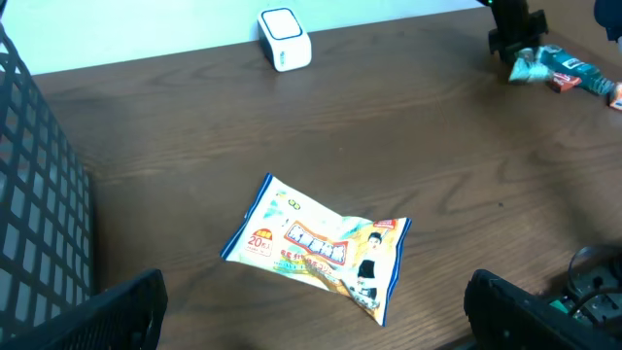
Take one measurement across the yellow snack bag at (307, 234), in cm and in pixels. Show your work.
Real span ~ 21.9 cm
Edge pixels: (248, 210), (397, 272)
Span in pixels = sqrt((397 - 248)**2 + (272 - 210)**2) = 161 px
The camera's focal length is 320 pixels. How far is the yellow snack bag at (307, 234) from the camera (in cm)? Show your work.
Distance from the camera = focal length * real span / span in pixels = 320 * 21.9 / 161 = 43.5 cm
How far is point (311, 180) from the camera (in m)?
0.505
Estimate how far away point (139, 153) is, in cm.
51.6
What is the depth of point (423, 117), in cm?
62.0
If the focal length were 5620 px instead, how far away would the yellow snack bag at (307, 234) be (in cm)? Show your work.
Distance from the camera = focal length * real span / span in pixels = 5620 * 21.9 / 161 = 764.5 cm
